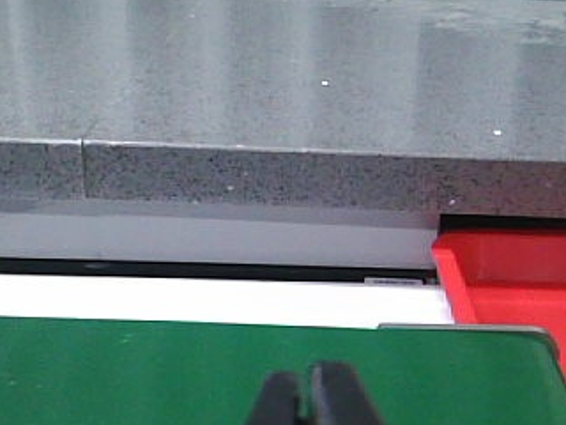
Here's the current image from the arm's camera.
Q1. distance from camera to the spot at (352, 284)? I need it in centimetres. A rough figure will do. Leave out the unit.
A1. 57

Q2. Report the point-to-point distance between the spot at (535, 133) and the spot at (443, 231). I need it in centimetres. A rough figure will do. Leave out the unit.
A2. 9

Q3. Distance from camera to the spot at (345, 225): does it exceed 28 centimetres?
A3. Yes.

Q4. How much farther into the scene does the spot at (556, 335) lie than the spot at (552, 386)? I need it in centimetres. A rough figure will do. Leave out the unit.
A4. 16

Q5. Give me the range from the camera to the spot at (535, 133). I need it in centimetres. A rough figure will do. Leave out the unit.
A5. 56

